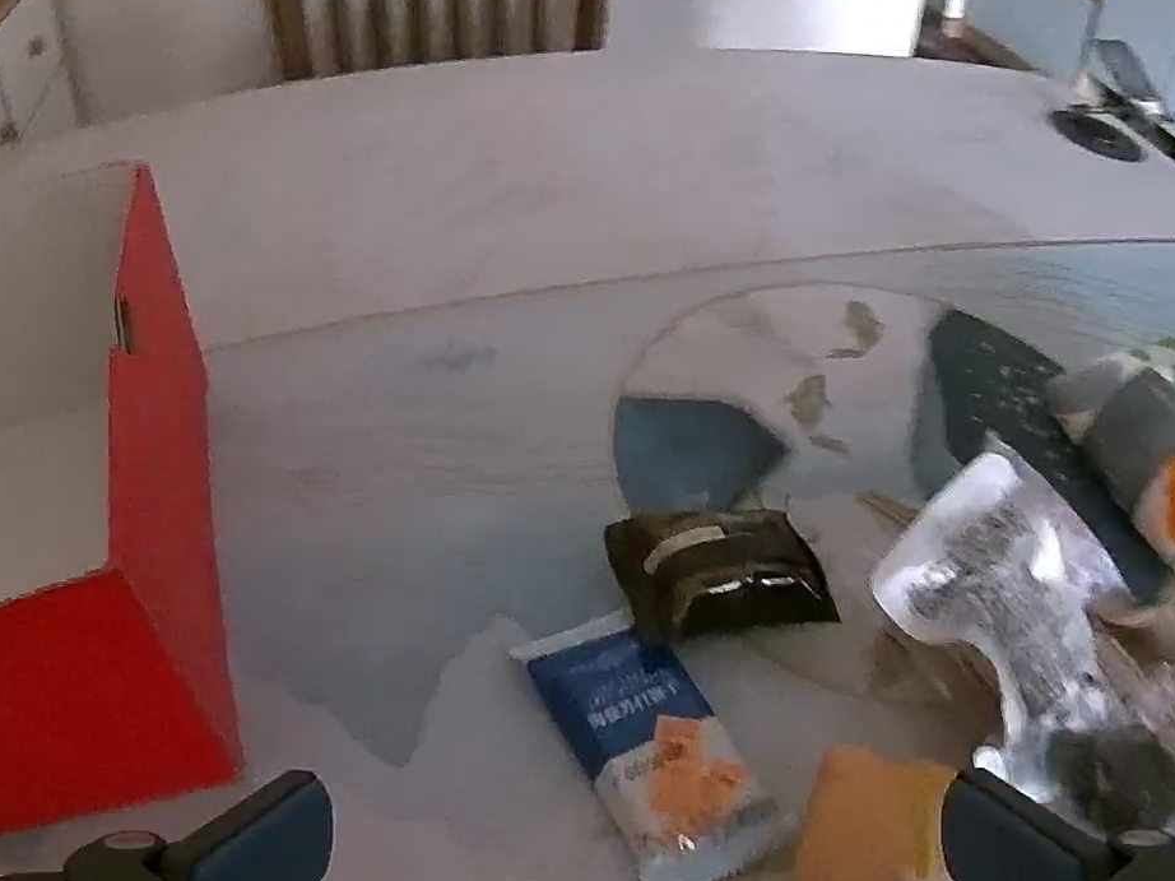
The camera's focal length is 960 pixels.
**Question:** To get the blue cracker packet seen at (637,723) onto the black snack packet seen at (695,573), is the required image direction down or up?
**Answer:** up

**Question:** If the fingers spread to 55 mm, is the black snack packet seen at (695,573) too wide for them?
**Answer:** no

